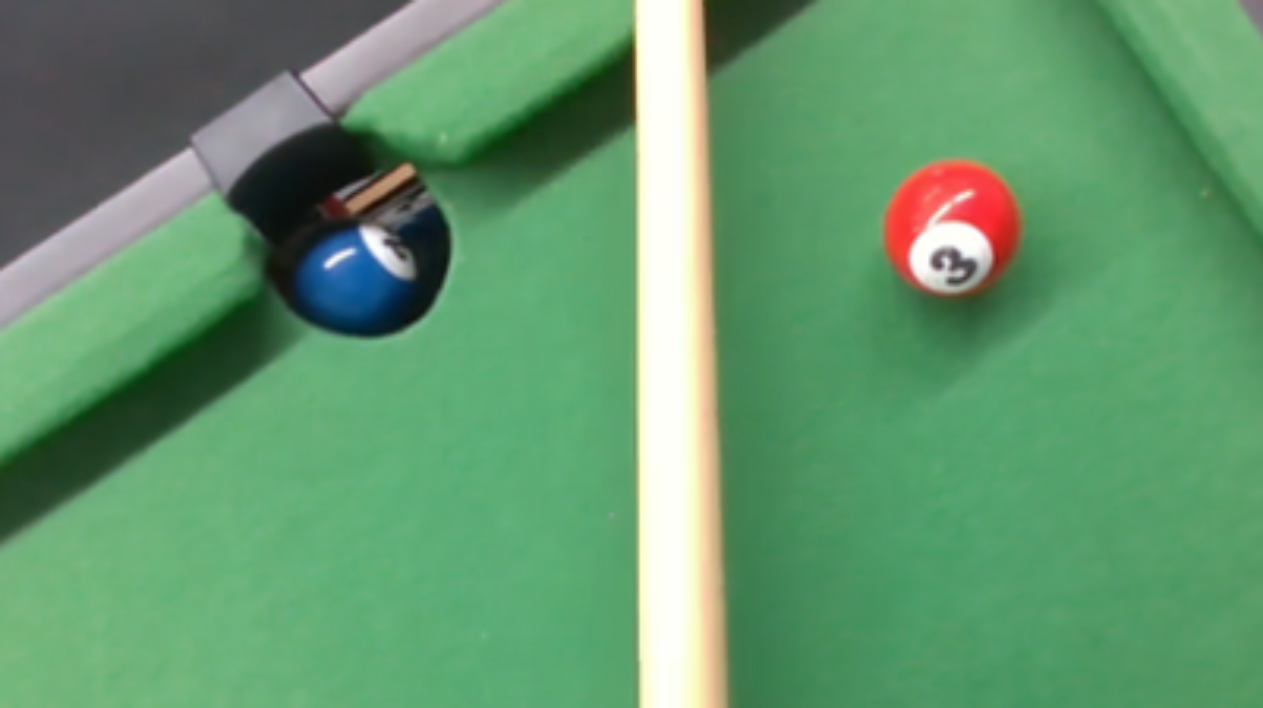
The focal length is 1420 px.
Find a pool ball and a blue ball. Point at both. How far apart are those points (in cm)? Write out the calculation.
Pool ball: at (949, 218), depth ≈ 26.0 cm
Blue ball: at (370, 281), depth ≈ 28.0 cm
Difference in the image plane ≈ 11.1 cm
Depth difference = 28.0 − 26.0 = 2.0 cm
Distance = √(difference in the image plane² + depth difference²) = √(11.1² + 2.0²) = 11.3 cm
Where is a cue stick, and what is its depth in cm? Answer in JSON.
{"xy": [685, 681], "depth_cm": 19.8}
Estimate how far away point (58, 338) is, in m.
0.257
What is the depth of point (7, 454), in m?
0.258
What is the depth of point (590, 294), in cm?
28.0
